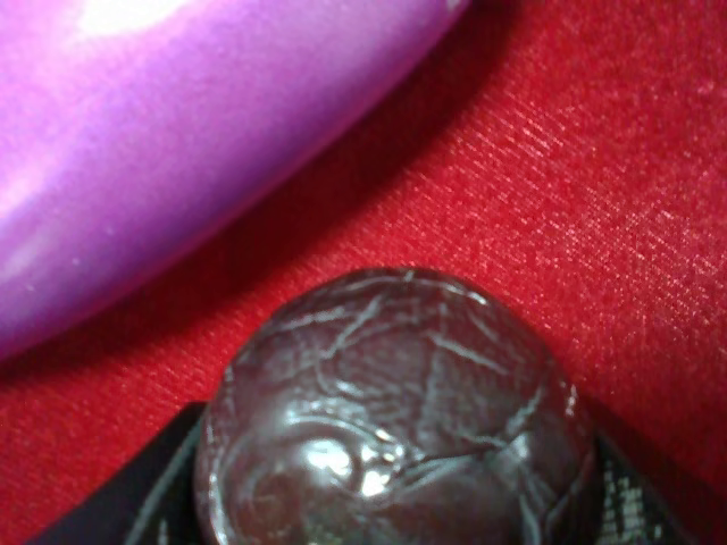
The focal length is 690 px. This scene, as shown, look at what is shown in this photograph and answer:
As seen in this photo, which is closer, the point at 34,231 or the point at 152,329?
the point at 34,231

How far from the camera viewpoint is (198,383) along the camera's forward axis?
151mm

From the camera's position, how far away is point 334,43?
9.6 centimetres

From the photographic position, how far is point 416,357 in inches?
3.31

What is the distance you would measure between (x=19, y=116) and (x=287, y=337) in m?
0.046

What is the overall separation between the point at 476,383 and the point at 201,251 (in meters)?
0.078

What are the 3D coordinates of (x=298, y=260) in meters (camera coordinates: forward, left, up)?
(0.142, 0.014, 0.002)

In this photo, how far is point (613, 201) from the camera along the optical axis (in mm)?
136

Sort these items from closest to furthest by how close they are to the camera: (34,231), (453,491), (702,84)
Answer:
(453,491) < (34,231) < (702,84)

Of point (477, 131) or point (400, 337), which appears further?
point (477, 131)

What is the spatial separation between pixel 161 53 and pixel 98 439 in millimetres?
99

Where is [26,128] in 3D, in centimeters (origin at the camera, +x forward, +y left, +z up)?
(9.2, 4.5, 1.9)

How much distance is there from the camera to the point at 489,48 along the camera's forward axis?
0.130 metres

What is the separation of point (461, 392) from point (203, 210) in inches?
1.83

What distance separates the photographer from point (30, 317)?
10.7 centimetres

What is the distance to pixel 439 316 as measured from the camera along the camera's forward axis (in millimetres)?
89

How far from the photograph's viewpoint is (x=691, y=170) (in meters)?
0.133

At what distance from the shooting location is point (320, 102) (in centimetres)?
10.0

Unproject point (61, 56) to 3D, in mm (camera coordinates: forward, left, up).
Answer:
(90, 39, 28)

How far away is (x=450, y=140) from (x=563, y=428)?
0.066 metres

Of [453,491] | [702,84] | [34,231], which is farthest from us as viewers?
[702,84]
